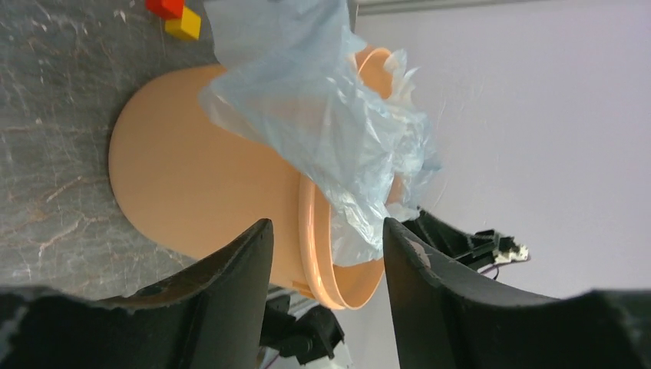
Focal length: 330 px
What is the distance that the fingertips are from the trash bag at (322, 115)?

7 cm

What is the distance that the fingertips are from the yellow block at (184, 24)?

32 cm

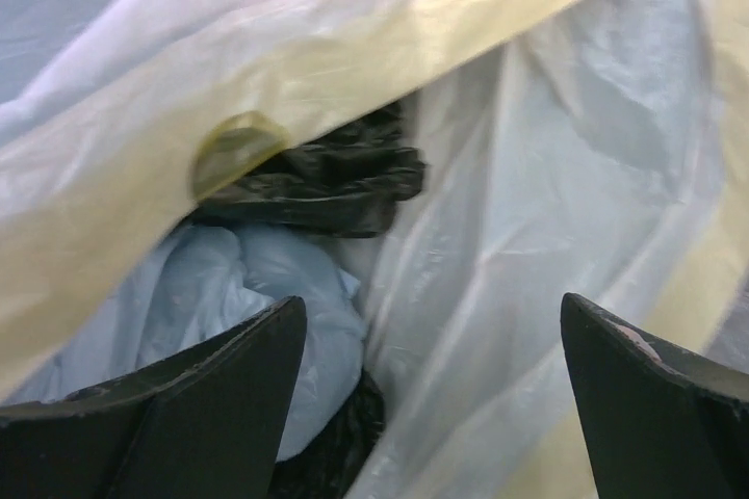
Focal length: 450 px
What is the distance that the fingertips are from the large yellowish bag at (572, 156)?

11 cm

